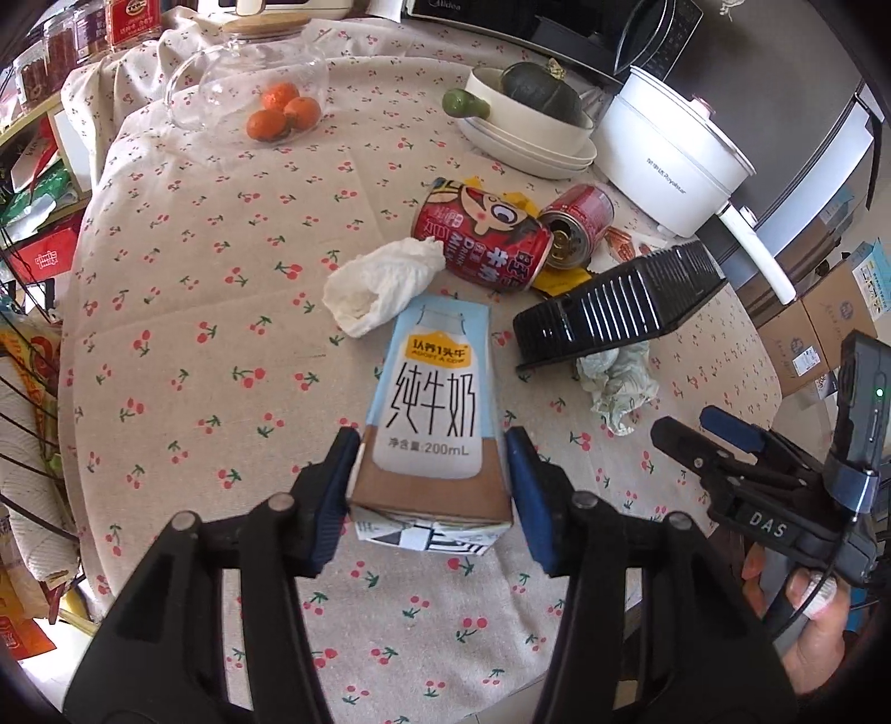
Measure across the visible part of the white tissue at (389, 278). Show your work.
Real span ≈ 6.9 cm
Opposite edges: (332, 313), (442, 247)
Apparent span = √((442 − 332)² + (313 − 247)²) = 128 px
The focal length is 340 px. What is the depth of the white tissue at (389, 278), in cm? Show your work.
Distance = focal length × real span / apparent span = 340 × 6.9 / 128 = 18.3 cm
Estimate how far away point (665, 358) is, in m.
0.245
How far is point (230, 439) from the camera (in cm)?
14.7
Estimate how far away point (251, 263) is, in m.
0.195
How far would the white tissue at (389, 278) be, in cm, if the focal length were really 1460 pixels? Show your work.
Distance = focal length × real span / apparent span = 1460 × 6.9 / 128 = 78.7 cm
